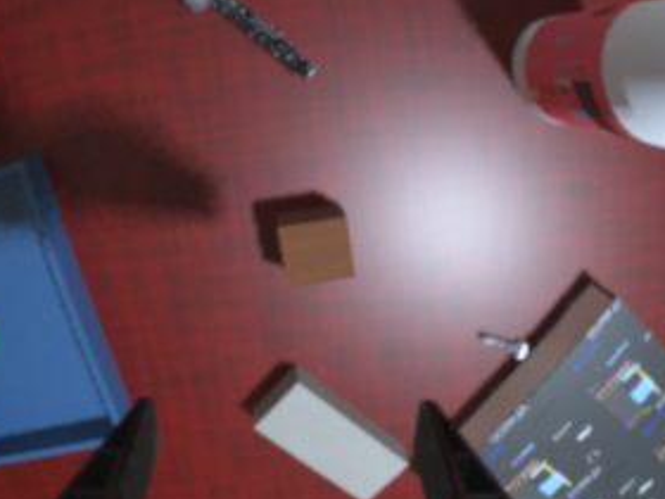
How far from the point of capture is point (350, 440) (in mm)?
310

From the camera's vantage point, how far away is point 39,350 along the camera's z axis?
29.9 cm

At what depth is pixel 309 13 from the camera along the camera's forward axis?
0.270 metres

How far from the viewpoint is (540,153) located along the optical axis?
29.8 centimetres

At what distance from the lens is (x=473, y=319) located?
32.0 cm
